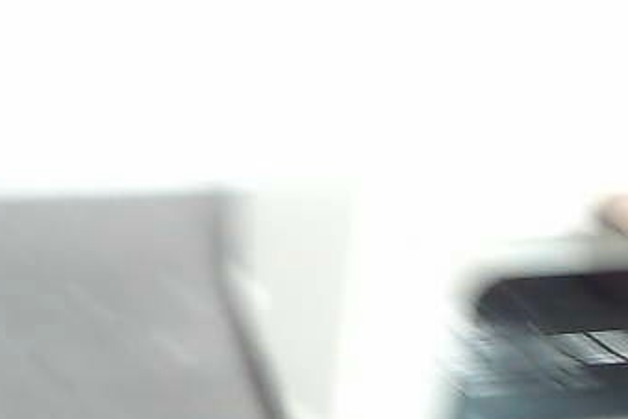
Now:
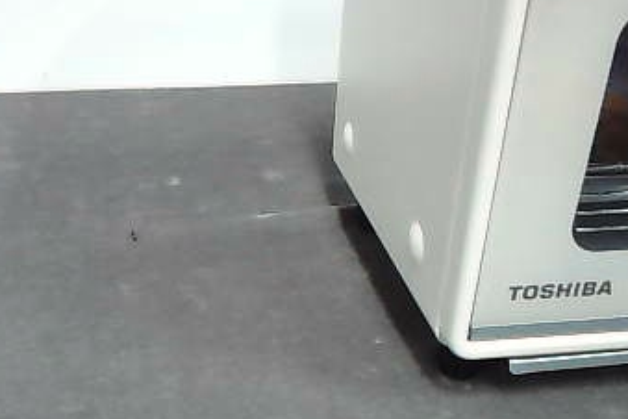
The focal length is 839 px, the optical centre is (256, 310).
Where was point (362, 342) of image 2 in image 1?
out of view
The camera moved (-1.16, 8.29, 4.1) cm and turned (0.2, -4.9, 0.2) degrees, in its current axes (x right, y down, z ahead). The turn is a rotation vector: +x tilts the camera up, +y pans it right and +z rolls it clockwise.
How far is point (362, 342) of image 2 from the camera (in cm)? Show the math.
Match in image 1: out of view, so can't triangulate
Depth ~ 38.8 cm
